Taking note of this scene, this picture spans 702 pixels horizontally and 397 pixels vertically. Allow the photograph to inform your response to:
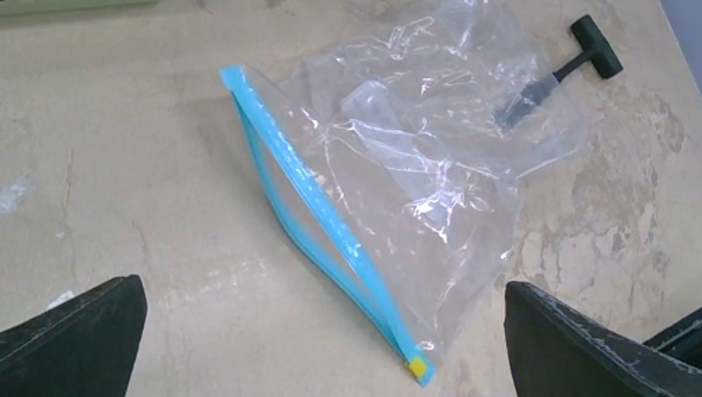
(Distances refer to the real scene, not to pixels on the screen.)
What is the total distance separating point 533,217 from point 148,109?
0.34m

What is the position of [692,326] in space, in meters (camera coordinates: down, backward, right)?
(0.131, -0.617, 0.351)

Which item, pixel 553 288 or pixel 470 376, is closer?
pixel 470 376

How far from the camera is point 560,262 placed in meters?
0.55

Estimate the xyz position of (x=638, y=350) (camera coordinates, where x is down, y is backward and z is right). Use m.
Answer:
(0.025, -0.099, 0.047)

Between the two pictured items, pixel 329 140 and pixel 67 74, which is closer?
pixel 67 74

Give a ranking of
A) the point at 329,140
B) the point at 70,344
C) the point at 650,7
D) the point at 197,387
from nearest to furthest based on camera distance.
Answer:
the point at 70,344, the point at 197,387, the point at 329,140, the point at 650,7

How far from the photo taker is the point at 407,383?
17.02 inches

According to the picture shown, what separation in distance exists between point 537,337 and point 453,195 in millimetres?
386

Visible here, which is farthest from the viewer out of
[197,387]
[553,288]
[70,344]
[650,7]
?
[650,7]

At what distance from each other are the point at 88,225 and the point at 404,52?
289 mm

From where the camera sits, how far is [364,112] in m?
0.47

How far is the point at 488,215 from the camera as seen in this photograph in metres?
0.52

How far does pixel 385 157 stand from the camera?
477mm

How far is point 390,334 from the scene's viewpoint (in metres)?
0.42

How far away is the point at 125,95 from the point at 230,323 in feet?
0.53

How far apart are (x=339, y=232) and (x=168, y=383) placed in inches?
5.31

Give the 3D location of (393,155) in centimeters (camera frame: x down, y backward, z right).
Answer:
(-3.4, -48.1, 3.4)

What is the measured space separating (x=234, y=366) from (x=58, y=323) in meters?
0.28

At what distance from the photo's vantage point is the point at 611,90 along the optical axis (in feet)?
2.19

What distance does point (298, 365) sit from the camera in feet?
1.30

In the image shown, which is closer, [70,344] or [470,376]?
[70,344]

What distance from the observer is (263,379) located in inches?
15.04
